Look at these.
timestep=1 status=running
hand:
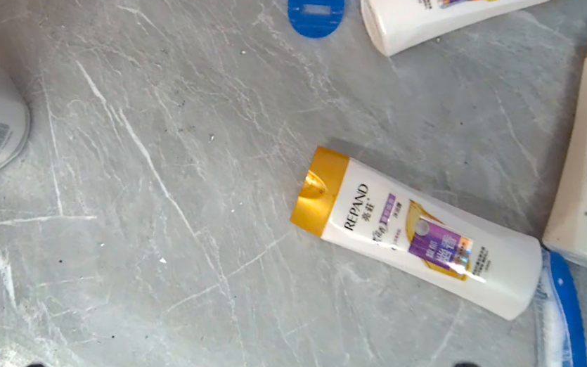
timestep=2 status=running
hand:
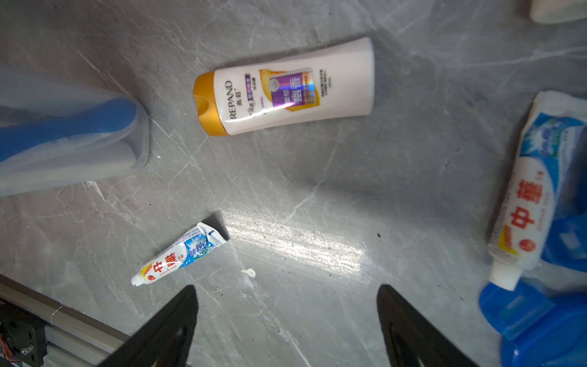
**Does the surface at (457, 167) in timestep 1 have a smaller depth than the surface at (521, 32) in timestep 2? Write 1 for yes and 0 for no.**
0

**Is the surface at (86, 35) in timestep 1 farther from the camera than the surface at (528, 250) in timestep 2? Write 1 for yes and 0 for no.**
1

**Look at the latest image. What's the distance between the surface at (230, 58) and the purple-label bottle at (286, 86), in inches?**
About 2.5 inches.

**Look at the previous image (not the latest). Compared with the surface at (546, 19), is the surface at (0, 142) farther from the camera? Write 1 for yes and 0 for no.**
0

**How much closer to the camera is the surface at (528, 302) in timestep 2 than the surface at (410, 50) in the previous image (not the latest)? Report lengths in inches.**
6.0 inches.

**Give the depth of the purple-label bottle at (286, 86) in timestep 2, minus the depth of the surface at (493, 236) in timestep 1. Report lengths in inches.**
-4.8 inches.

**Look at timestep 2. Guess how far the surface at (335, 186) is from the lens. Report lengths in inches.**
About 6.0 inches.

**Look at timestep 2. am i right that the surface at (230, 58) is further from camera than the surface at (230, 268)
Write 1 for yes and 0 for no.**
0

